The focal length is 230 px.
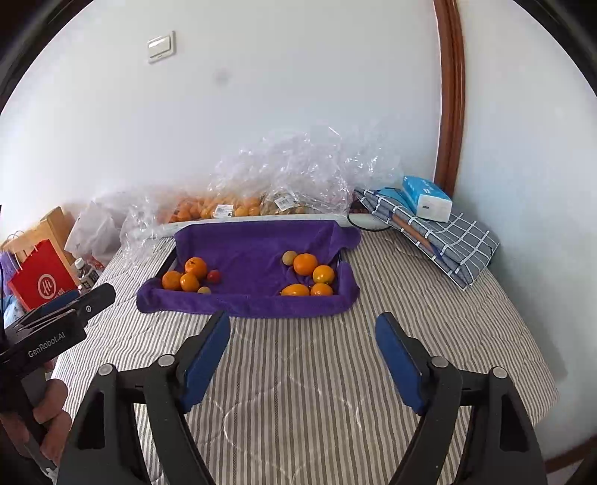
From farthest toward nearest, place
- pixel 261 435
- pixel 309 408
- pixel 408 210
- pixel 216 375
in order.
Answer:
pixel 408 210, pixel 216 375, pixel 309 408, pixel 261 435

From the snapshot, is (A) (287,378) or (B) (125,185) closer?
(A) (287,378)

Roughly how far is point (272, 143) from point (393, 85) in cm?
37.2

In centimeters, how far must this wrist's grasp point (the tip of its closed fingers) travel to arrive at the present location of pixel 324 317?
20.5

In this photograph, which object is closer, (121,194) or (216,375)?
(216,375)

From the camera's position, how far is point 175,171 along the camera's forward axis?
57.0cm

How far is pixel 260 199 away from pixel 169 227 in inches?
9.48

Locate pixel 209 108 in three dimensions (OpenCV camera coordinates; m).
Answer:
(-0.244, -0.381, 0.478)

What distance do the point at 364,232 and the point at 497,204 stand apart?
1.211ft

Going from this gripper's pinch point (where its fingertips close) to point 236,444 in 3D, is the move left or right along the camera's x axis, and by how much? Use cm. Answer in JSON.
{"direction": "left", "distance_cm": 7.5}

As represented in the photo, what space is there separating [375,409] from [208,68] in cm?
76.1

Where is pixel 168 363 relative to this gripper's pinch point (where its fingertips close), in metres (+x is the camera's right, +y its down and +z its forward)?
(-0.051, 0.004, -0.062)

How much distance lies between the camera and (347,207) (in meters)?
0.468

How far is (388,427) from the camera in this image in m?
0.192

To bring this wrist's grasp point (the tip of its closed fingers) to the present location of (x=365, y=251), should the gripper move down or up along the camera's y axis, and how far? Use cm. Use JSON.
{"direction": "up", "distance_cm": 4.1}

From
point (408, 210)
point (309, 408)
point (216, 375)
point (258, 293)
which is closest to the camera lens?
point (309, 408)

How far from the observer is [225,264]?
1.367 feet

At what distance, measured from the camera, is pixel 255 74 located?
43.8 cm

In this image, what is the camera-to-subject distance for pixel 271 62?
42.1 cm

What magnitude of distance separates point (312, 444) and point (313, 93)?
0.679 m

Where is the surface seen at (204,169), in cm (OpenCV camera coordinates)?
(-27.7, -23.8, 57.7)

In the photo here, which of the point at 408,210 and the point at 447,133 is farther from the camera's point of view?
the point at 447,133

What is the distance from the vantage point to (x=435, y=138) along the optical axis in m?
0.552

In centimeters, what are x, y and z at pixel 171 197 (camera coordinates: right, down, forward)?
(-33.7, -14.6, 51.2)

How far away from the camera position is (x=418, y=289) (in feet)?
1.159

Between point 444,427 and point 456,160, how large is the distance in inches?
28.72

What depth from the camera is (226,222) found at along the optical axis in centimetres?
47.8
